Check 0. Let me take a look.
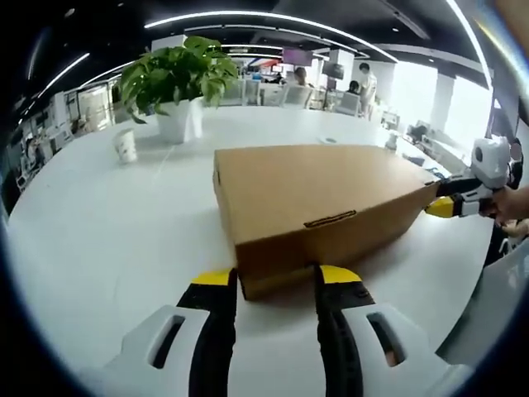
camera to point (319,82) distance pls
186.4 inches.

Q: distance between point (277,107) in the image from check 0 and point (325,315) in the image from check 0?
41.3 inches.

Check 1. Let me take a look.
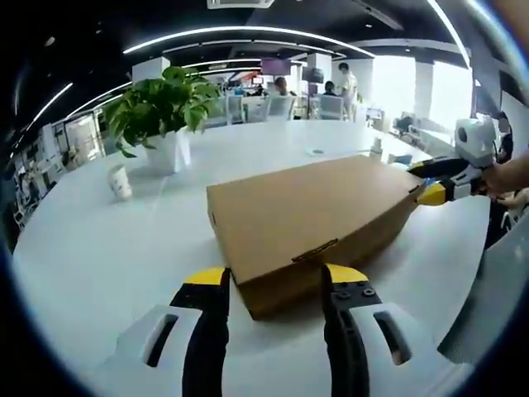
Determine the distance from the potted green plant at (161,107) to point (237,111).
110.3 inches.

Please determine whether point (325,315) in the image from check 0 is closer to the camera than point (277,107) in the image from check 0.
Yes.

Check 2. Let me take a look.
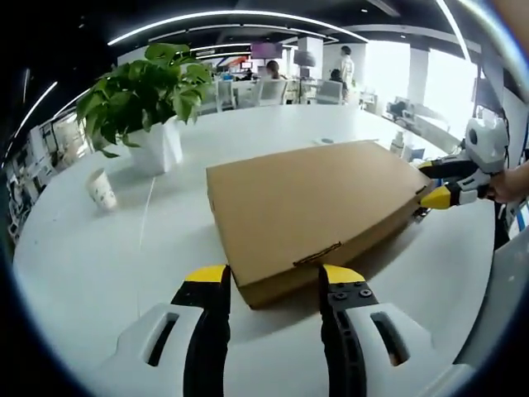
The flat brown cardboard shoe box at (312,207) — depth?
5.9 inches.

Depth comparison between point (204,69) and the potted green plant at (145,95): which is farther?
Point (204,69).

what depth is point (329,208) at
5.9 inches.

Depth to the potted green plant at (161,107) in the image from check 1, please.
13.2 inches.

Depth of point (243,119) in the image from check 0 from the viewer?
26.7 inches.

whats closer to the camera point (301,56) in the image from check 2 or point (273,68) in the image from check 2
Point (273,68) in the image from check 2.

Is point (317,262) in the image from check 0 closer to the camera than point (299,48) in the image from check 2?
Yes.

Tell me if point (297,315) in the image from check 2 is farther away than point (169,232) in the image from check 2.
No.

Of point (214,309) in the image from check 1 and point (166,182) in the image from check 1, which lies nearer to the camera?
Point (214,309) in the image from check 1.

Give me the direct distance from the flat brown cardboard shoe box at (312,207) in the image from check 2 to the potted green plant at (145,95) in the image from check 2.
14.1 inches.

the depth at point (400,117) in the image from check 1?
139.1 inches.

